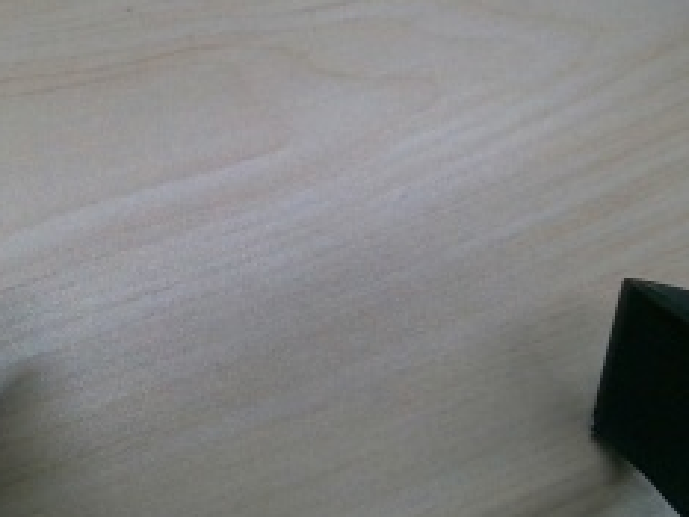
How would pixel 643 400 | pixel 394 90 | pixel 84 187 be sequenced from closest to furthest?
pixel 643 400
pixel 84 187
pixel 394 90

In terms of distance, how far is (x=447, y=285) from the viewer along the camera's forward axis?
4.44 inches

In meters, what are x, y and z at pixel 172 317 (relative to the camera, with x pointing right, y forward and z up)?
(-0.028, 0.102, -0.010)

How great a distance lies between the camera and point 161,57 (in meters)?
0.127

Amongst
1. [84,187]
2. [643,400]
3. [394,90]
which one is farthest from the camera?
[394,90]

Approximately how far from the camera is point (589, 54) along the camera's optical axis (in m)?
0.142

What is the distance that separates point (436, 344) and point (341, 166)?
37 mm

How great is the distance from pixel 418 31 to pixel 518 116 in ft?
0.091

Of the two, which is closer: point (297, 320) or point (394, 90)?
point (297, 320)

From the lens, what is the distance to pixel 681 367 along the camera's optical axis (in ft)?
0.267

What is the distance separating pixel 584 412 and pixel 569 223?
34 mm

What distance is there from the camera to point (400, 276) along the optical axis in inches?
4.42

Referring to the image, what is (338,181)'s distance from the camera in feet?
0.390

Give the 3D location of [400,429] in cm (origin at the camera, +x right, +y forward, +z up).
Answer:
(0.8, 10.0, -2.6)

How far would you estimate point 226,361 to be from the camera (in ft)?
0.330

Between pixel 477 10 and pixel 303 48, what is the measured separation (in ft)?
0.129

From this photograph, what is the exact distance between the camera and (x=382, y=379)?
10.3cm

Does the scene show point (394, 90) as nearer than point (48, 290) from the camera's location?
No

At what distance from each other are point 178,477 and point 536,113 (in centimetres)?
9.5

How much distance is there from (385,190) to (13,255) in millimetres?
67

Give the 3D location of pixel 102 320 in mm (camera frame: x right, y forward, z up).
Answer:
(-40, 100, -10)

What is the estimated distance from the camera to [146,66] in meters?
0.125

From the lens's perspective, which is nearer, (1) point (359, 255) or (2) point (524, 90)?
(1) point (359, 255)
